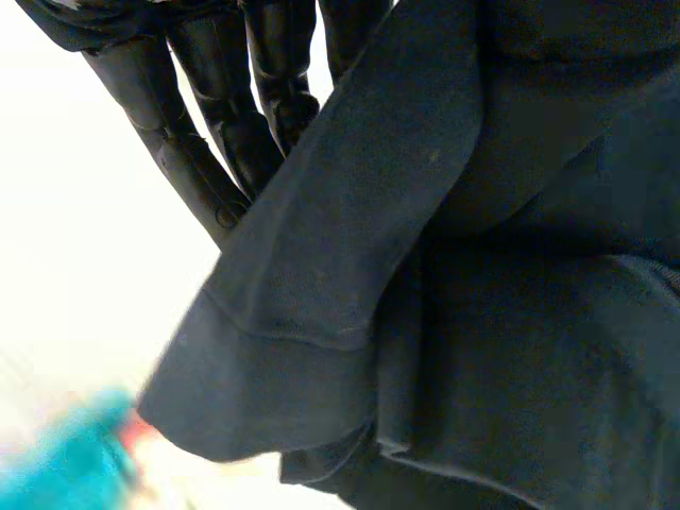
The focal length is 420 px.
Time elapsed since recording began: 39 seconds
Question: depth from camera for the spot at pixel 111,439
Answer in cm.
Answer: 41.0cm

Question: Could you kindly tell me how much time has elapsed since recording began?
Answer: 39 seconds

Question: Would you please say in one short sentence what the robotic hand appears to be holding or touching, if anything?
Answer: The hand appears to be touching a piece of dark fabric.

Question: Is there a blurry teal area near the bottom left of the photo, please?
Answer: Yes, there is.

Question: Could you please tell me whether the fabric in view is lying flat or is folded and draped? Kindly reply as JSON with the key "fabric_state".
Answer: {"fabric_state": "folded and draped"}

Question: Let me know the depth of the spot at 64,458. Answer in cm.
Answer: 37.5cm

